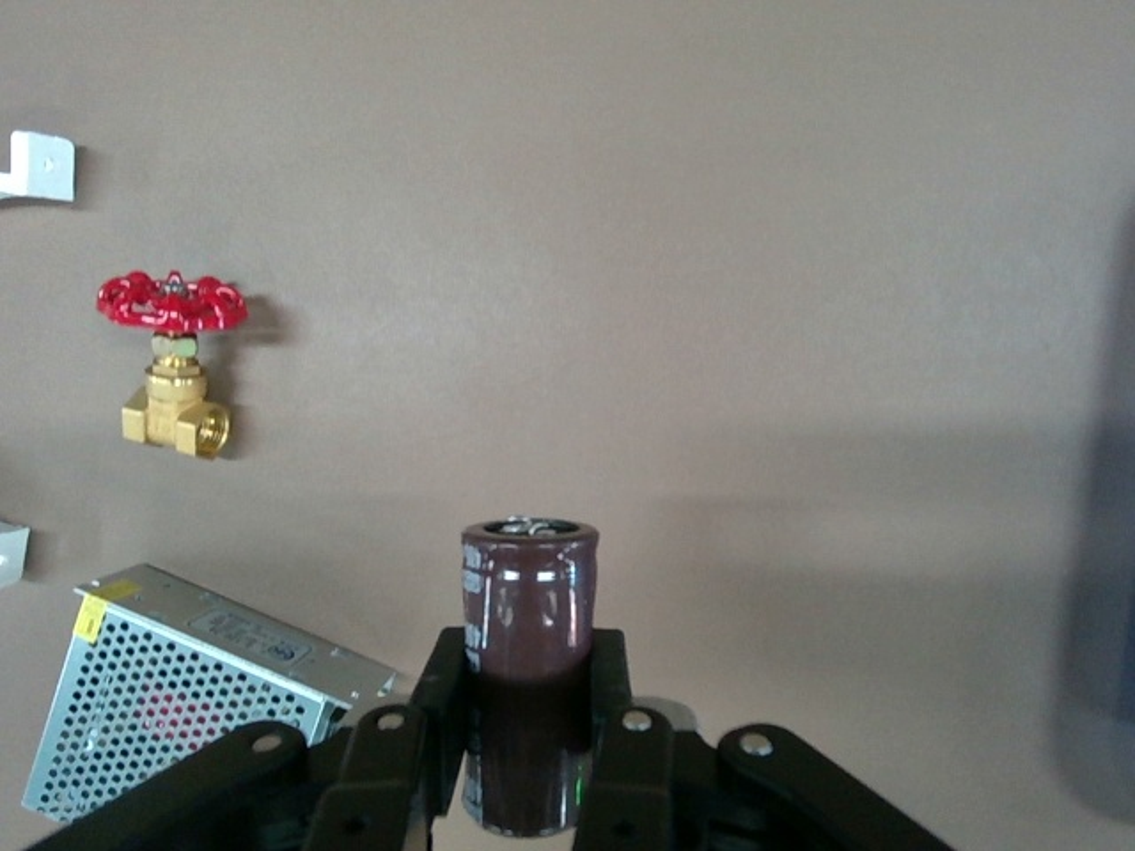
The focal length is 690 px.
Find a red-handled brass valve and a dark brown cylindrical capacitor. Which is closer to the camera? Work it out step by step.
Red-handled brass valve: at (167, 412), depth ≈ 28.1 cm
Dark brown cylindrical capacitor: at (529, 568), depth ≈ 13.7 cm
Comparison: 13.7 < 28.1
Closer to the camera: dark brown cylindrical capacitor
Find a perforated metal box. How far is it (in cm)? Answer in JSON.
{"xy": [171, 665], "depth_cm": 27.6}
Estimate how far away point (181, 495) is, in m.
0.309
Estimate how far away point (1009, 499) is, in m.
0.274
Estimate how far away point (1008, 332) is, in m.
0.269
